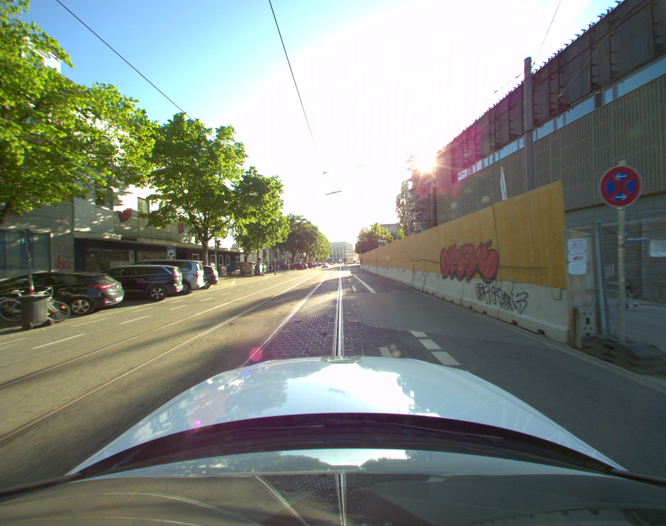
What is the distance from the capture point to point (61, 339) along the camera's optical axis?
574cm

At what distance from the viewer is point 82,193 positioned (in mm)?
7840

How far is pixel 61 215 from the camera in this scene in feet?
44.5

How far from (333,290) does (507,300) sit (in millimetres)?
8379

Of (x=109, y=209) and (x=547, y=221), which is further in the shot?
(x=109, y=209)

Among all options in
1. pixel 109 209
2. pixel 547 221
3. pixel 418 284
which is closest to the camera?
pixel 547 221

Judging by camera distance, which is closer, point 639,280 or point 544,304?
point 544,304

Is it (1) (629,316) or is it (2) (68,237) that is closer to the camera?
(1) (629,316)

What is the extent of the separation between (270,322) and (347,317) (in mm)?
2057

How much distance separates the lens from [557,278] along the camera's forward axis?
487 cm

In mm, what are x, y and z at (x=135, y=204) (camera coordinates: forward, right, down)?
(18425, -14964, -4151)

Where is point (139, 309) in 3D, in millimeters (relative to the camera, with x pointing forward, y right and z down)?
(9892, -7877, 1871)

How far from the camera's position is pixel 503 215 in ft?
20.5

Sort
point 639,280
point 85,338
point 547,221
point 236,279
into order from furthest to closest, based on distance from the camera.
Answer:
point 236,279 → point 639,280 → point 85,338 → point 547,221

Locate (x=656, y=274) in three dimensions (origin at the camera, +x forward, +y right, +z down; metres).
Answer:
(7.50, 9.59, 0.38)

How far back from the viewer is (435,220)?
1721 inches

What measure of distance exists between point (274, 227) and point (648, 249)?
28364mm

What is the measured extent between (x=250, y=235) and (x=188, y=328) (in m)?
23.2

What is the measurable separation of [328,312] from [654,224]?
33.5 feet

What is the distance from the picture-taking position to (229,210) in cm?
1606

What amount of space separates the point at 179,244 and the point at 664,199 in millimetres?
34901

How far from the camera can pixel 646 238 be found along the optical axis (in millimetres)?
7671

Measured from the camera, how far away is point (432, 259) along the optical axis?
38.0 ft
